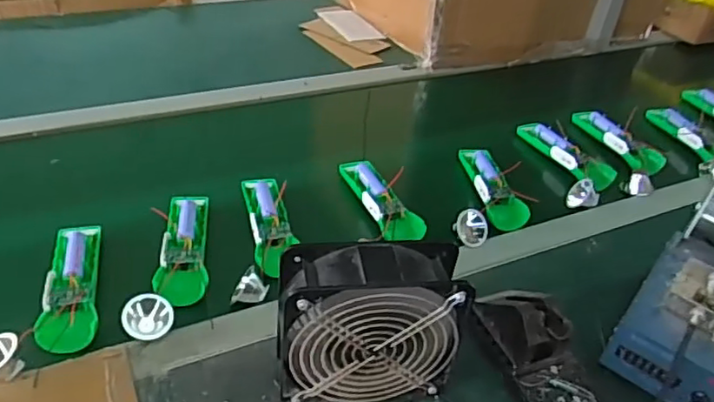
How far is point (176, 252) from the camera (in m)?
0.65
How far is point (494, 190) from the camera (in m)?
0.77
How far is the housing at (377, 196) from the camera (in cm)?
75.2
